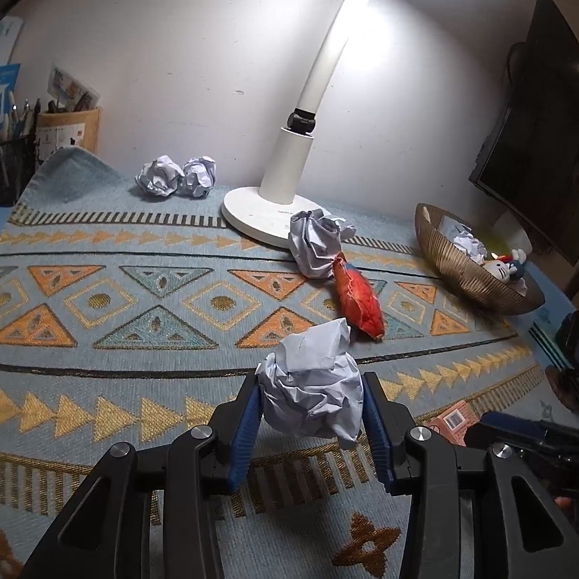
Euclidean distance the gold woven basket @ (x=473, y=280) to the pink box @ (x=452, y=415) (inches) ... 8.2
the crumpled paper ball @ (x=312, y=385) width (inches) ... 1.5
farther item, the gold woven basket @ (x=473, y=280) vs the pink box @ (x=452, y=415) ... gold woven basket
nearest to cam (the red snack bag @ (x=358, y=299)|the patterned rug @ (x=82, y=321)) ... patterned rug
